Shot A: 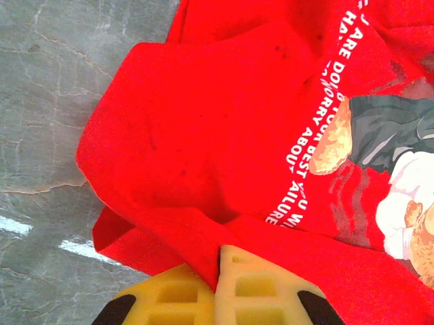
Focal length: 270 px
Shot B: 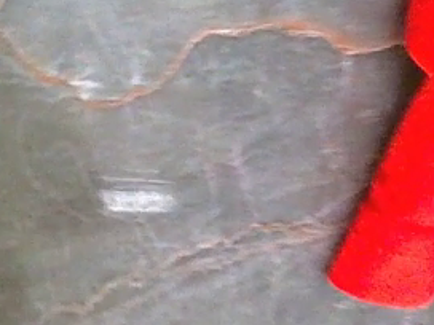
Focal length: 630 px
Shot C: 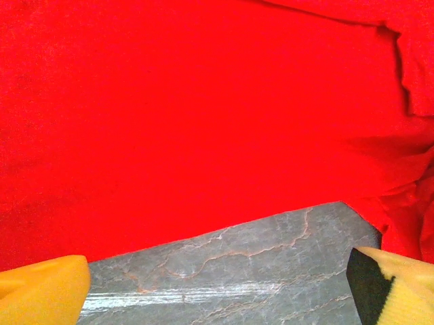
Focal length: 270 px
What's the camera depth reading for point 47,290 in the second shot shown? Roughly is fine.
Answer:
10 centimetres
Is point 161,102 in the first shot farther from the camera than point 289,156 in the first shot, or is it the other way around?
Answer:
point 289,156 in the first shot
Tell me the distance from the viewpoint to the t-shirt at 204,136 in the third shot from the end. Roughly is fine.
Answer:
16 centimetres
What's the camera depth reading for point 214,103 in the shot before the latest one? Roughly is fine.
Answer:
11 centimetres
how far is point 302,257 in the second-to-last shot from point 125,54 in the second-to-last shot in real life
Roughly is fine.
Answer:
7 centimetres
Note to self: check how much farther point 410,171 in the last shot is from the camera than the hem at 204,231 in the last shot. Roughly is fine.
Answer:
5 centimetres
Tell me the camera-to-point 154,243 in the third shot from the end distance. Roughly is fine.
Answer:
14 centimetres
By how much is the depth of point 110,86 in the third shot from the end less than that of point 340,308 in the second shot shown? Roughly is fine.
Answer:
2 centimetres
